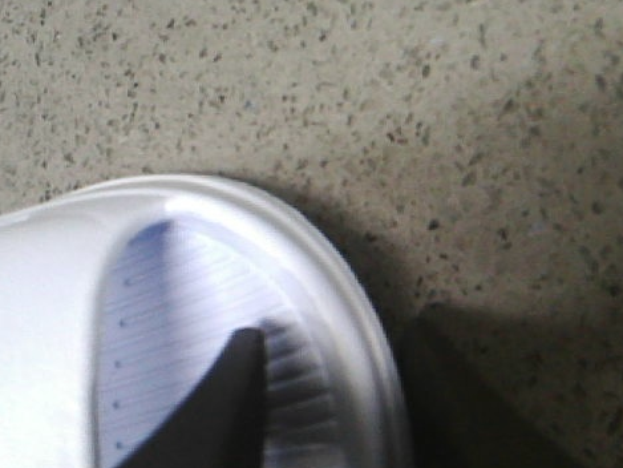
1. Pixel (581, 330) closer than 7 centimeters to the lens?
no
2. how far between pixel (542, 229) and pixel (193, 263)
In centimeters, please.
6.9 centimeters
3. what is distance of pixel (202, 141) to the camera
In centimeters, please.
16.0 centimeters
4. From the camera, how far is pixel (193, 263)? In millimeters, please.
132 millimeters
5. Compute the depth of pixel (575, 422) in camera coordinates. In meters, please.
0.116 meters
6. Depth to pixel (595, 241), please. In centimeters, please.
12.0 centimeters
